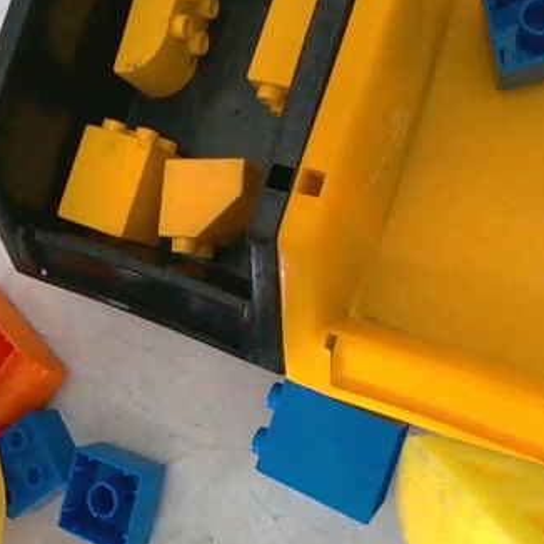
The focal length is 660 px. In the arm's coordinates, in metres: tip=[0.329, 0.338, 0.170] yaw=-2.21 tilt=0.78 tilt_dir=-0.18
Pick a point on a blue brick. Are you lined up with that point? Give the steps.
Blue brick: at (329, 449)
Where the gripper would land if lowered straight down: (356, 420)
Error right in the picture ≈ -0.009 m
Error up in the picture ≈ -0.009 m
Picture right, in the arm's axes = (cos(yaw), sin(yaw)) = (cos(-2.21), sin(-2.21)) = (-0.597, -0.803)
Picture up, in the arm's axes = (-sin(yaw), cos(yaw)) = (0.803, -0.597)
Move = error right · picture right + error up · picture up = -0.009 · (-0.597, -0.803) + (-0.009) · (0.803, -0.597) = (-0.002, 0.013) m
Target = tip + move = (0.329, 0.338) + (-0.002, 0.013) = (0.327, 0.351) m
Distance to move = √((-0.002)² + 0.013²) = 0.013 m
Lined up (within 0.02 m)? 0.013 < 0.02, so yes
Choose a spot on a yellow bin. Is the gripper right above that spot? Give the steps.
Yellow bin: at (446, 207)
Where the gripper would land if lowered straight down: (356, 420)
Error right in the picture ≈ 0.031 m
Error up in the picture ≈ 0.069 m
Picture right, in the arm's axes = (cos(yaw), sin(yaw)) = (cos(-2.21), sin(-2.21)) = (-0.597, -0.803)
Picture up, in the arm's axes = (-sin(yaw), cos(yaw)) = (0.803, -0.597)
Move = error right · picture right + error up · picture up = 0.031 · (-0.597, -0.803) + 0.069 · (0.803, -0.597) = (0.037, -0.066) m
Target = tip + move = (0.329, 0.338) + (0.037, -0.066) = (0.366, 0.272) m
Distance to move = √(0.037² + (-0.066)²) = 0.076 m
Lined up (within 0.02 m)? 0.076 ≥ 0.02, so no
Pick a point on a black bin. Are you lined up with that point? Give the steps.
Black bin: at (20, 107)
Where the gripper would land if lowered straight down: (356, 420)
Error right in the picture ≈ -0.103 m
Error up in the picture ≈ 0.107 m
Picture right, in the arm's axes = (cos(yaw), sin(yaw)) = (cos(-2.21), sin(-2.21)) = (-0.597, -0.803)
Picture up, in the arm's axes = (-sin(yaw), cos(yaw)) = (0.803, -0.597)
Move = error right · picture right + error up · picture up = -0.103 · (-0.597, -0.803) + 0.107 · (0.803, -0.597) = (0.147, 0.019) m
Target = tip + move = (0.329, 0.338) + (0.147, 0.019) = (0.476, 0.357) m
Distance to move = √(0.147² + 0.019²) = 0.148 m
Lined up (within 0.02 m)? 0.148 ≥ 0.02, so no
